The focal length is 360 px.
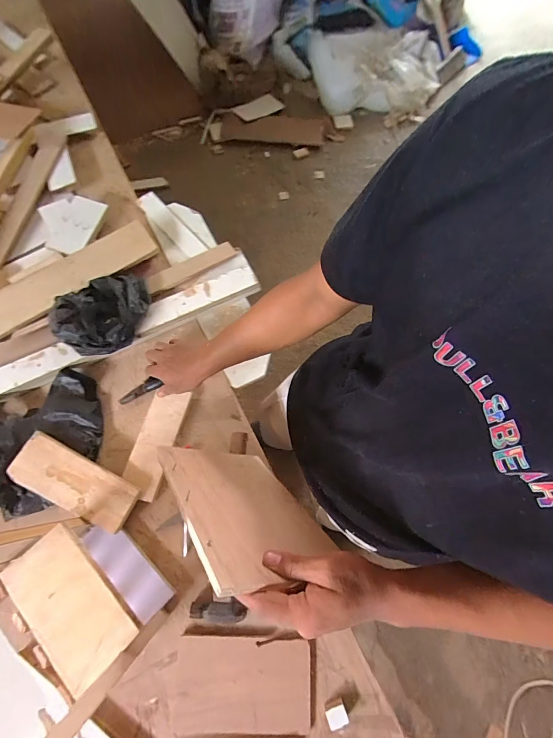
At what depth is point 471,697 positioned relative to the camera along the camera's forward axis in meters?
1.262

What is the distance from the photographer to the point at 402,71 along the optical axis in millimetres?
2210

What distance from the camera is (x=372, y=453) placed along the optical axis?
38.8cm

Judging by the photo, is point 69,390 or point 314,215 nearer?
point 69,390

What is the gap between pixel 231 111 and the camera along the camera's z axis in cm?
193.3

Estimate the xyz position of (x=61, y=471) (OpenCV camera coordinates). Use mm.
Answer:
(-378, 180, 628)

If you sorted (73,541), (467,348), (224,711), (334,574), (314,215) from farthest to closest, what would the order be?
1. (314,215)
2. (224,711)
3. (73,541)
4. (334,574)
5. (467,348)

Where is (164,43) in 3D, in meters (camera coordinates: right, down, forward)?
(-0.554, -1.609, 1.765)

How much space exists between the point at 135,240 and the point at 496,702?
1.848 meters

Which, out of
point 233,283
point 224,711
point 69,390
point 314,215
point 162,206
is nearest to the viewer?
point 224,711

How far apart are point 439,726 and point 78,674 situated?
1.399m

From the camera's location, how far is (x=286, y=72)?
83.97 inches

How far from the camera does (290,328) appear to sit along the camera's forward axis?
20.66 inches

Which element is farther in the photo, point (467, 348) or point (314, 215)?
point (314, 215)

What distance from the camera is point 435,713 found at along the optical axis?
1238 millimetres

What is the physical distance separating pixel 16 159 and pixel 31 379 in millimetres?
622

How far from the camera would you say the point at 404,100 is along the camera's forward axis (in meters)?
2.212

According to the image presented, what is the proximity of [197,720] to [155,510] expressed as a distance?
316mm

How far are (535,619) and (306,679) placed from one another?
0.414 metres

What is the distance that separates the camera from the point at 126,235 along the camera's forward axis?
0.770 m

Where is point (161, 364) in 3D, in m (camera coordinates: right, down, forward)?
(-0.207, -0.008, 0.644)

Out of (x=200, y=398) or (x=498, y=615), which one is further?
(x=200, y=398)

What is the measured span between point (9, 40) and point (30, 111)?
0.355 meters
